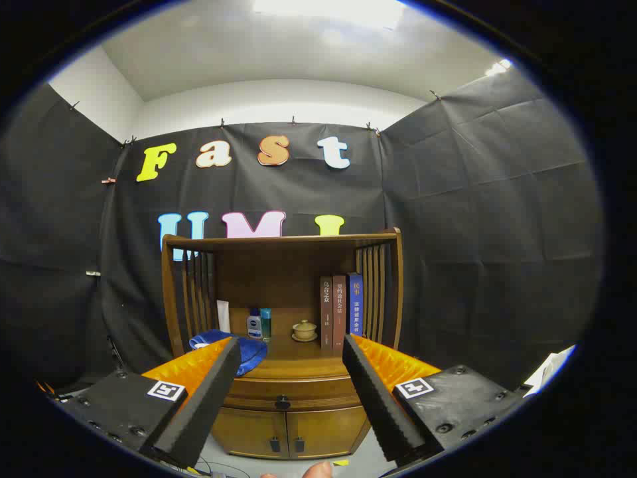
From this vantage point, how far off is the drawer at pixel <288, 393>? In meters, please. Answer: 0.382 m
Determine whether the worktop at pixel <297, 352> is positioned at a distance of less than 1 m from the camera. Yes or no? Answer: yes
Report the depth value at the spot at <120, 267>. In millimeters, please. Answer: 921 mm
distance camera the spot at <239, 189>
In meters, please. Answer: 1.160 m
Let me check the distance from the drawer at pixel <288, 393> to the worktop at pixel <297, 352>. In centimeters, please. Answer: 19.7 cm
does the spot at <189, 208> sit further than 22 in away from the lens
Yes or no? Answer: yes
